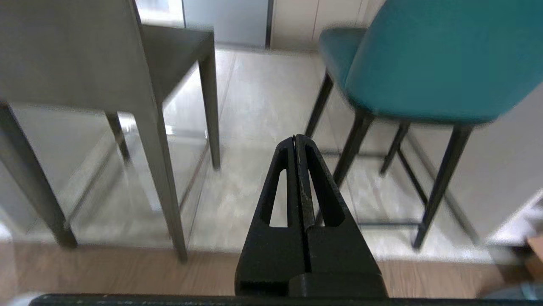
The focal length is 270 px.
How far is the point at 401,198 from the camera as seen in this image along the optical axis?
1.169m

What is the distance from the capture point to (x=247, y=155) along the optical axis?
4.190ft

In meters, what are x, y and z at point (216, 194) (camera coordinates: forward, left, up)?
(1.090, 0.223, -0.158)

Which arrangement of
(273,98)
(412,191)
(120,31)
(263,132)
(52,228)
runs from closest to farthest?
(120,31) → (52,228) → (412,191) → (263,132) → (273,98)

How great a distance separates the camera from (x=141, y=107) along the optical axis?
1.649 feet

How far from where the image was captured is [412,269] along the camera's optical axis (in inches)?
36.43

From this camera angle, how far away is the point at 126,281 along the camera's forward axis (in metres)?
0.811

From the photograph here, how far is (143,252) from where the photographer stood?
2.894 feet

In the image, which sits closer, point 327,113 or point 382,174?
point 382,174

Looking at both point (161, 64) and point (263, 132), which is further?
point (263, 132)

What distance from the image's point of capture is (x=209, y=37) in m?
0.781

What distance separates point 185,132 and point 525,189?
130.0 cm

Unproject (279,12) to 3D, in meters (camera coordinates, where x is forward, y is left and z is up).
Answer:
(2.151, -0.050, 1.105)

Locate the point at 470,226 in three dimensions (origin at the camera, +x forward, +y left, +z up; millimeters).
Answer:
(999, -719, -265)

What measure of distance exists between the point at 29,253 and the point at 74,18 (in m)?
0.818

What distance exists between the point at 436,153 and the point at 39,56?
4.343ft

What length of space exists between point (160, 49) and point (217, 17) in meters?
1.620

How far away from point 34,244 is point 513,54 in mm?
1317

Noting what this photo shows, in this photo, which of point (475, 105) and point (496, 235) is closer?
point (475, 105)

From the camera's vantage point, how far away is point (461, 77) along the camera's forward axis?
1.663 feet

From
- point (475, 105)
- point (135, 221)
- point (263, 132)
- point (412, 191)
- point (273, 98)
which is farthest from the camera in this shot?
point (273, 98)

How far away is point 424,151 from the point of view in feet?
4.195

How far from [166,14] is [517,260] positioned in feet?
9.624
